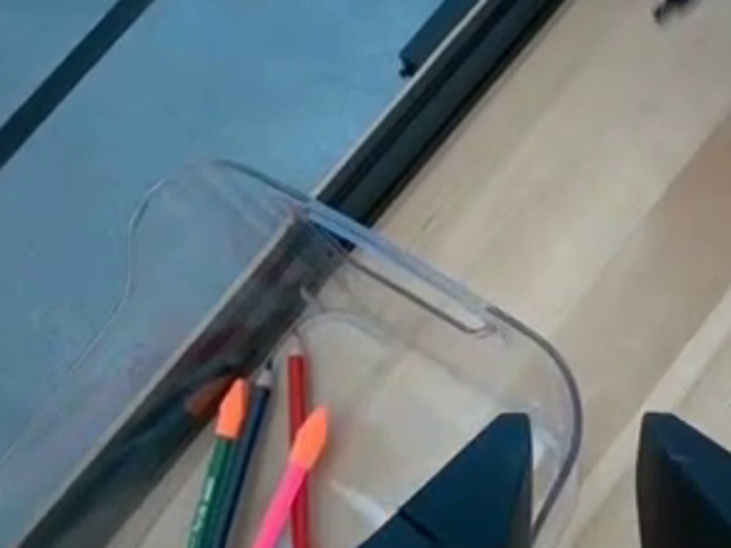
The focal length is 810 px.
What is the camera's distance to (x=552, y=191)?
0.356 m

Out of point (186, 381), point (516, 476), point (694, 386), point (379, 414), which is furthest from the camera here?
point (186, 381)

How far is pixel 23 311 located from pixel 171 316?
4.417 feet

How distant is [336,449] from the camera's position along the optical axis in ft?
1.132

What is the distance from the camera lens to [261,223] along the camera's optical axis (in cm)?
38.0

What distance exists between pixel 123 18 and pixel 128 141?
0.311 metres

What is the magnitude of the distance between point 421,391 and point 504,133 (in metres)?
0.126

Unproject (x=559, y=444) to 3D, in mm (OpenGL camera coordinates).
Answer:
(77, -68, -313)

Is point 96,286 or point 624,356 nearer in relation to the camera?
point 624,356

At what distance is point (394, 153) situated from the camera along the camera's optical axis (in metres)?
0.375

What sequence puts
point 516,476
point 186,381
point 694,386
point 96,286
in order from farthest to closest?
1. point 96,286
2. point 186,381
3. point 694,386
4. point 516,476

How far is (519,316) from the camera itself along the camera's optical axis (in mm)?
339

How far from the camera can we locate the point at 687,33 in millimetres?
363

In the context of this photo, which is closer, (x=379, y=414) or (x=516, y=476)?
(x=516, y=476)

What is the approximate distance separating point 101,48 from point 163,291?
157.7 cm

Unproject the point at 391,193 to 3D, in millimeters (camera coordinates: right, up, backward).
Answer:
(13, 37, -380)

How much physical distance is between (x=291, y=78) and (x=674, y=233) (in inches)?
53.99

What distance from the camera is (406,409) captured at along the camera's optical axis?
1.119ft

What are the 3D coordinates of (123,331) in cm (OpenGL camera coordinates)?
(-10.6, -2.6, -38.7)

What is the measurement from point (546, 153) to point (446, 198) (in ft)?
0.164

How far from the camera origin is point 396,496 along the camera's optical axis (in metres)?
0.328

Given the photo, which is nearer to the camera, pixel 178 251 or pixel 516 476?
pixel 516 476

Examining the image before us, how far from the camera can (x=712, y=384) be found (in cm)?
30.0
